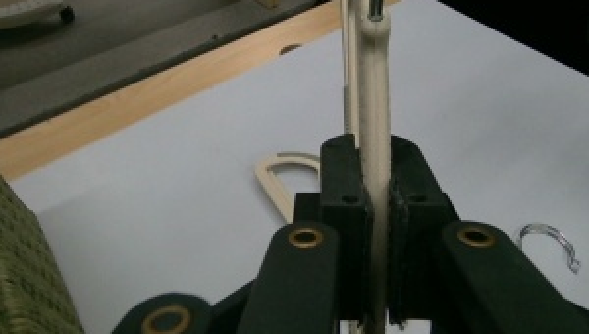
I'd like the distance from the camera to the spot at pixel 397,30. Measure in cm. That's 60.7 centimetres.
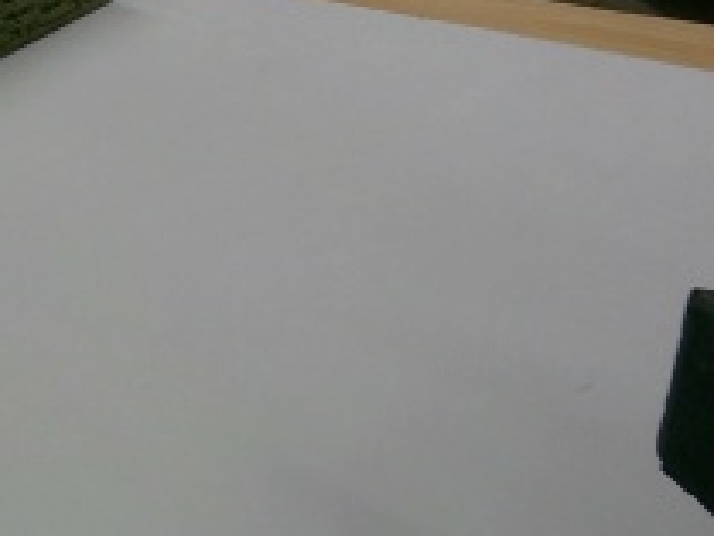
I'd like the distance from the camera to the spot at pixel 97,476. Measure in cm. That's 22.5 centimetres.
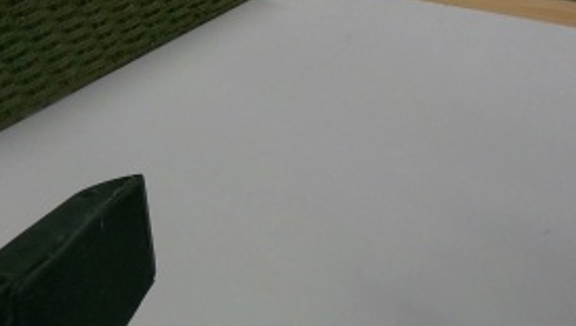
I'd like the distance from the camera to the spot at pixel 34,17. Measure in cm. That's 40.7 centimetres.
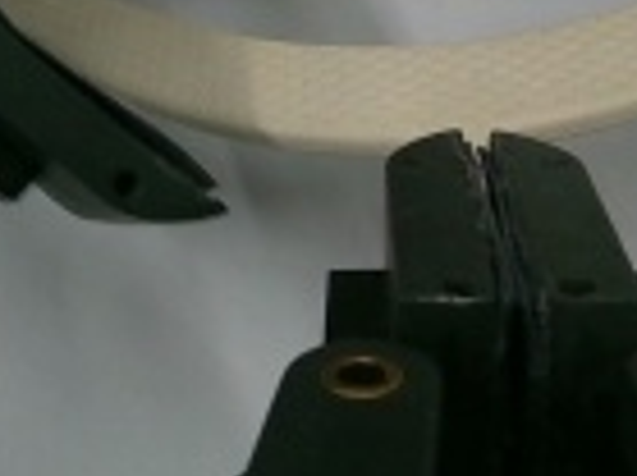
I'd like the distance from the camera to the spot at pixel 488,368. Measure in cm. That's 7.2 centimetres.
